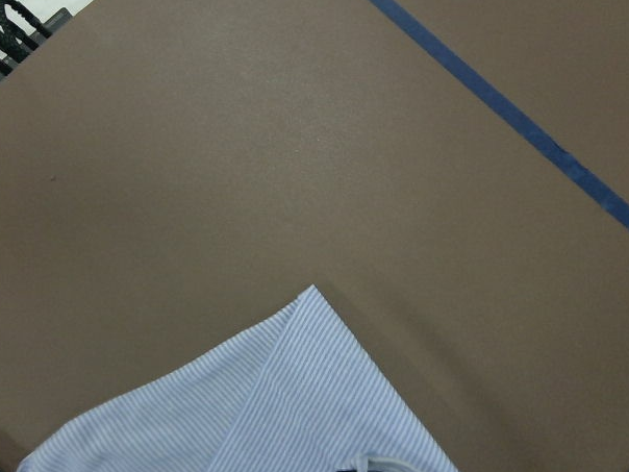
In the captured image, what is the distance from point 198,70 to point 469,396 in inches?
9.35

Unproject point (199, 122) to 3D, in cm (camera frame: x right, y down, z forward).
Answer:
(-6.8, -6.7, 28.5)

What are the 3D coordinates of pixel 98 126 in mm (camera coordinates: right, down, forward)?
(-131, -66, 294)

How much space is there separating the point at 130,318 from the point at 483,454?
7.62 inches

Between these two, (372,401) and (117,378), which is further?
(117,378)

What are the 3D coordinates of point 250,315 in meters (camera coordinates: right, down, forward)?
(-0.034, 0.042, 0.256)

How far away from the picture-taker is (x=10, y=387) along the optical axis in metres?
0.264

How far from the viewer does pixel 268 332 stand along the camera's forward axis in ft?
0.819

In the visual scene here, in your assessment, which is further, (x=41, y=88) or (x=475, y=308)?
(x=41, y=88)

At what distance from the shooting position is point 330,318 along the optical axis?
0.243 meters

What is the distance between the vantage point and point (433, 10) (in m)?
0.280

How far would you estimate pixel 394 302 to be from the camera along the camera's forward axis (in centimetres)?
24.6

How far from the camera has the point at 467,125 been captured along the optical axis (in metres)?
0.263

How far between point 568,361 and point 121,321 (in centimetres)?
23.1

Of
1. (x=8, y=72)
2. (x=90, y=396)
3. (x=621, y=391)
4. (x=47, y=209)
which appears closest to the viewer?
(x=621, y=391)

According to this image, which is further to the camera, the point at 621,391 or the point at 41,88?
the point at 41,88

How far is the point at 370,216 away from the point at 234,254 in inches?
3.02

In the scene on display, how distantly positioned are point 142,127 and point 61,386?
0.501ft

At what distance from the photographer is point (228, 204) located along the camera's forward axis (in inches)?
10.67

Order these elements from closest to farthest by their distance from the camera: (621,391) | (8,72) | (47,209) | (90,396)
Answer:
(621,391) → (90,396) → (47,209) → (8,72)

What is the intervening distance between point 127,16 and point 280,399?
0.253 meters

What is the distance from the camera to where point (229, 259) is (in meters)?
0.264

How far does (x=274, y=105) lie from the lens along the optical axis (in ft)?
0.920
